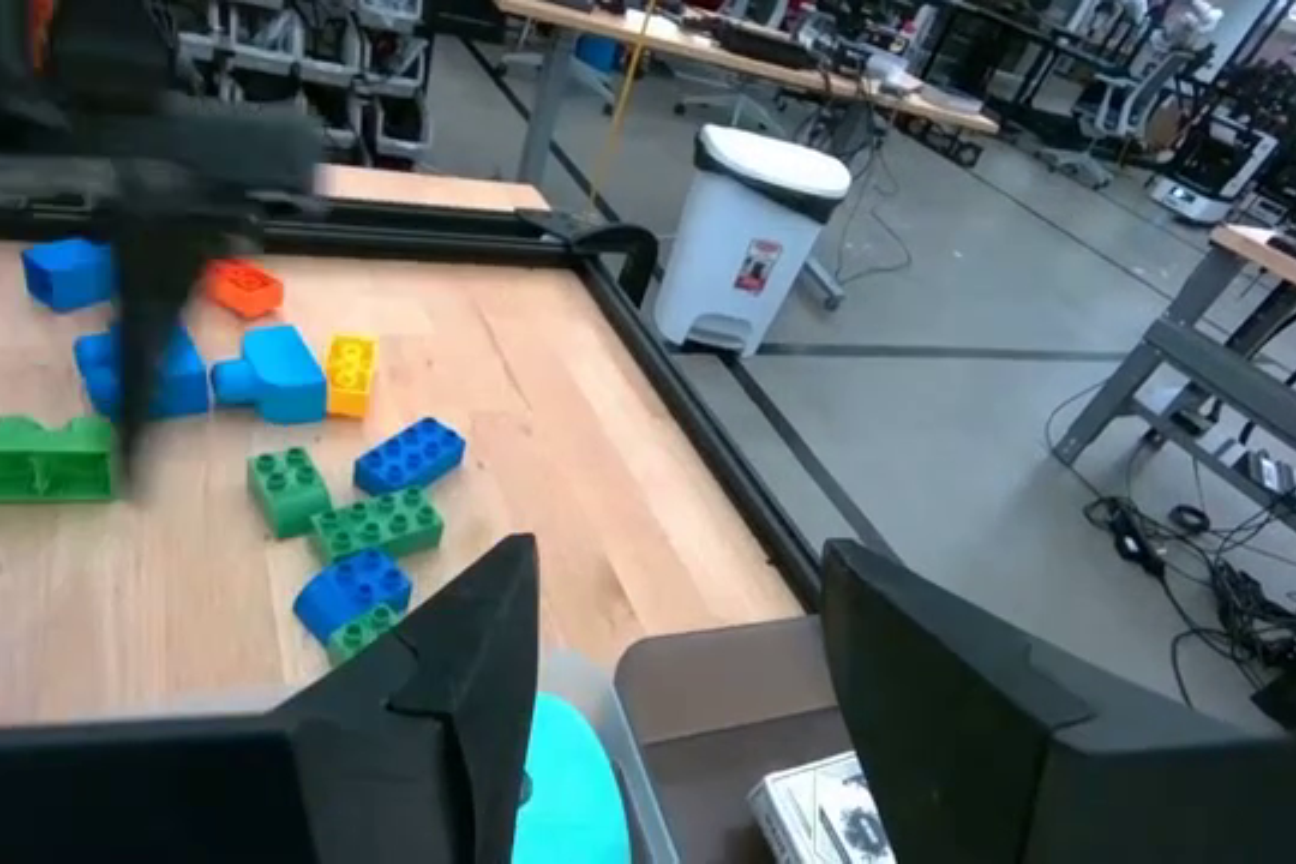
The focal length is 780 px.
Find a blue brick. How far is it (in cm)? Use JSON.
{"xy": [421, 452], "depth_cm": 46.7}
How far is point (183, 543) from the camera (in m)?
0.394
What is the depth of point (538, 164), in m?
2.706
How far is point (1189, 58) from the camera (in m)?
5.108
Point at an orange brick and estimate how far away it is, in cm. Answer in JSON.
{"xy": [243, 286], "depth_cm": 54.5}
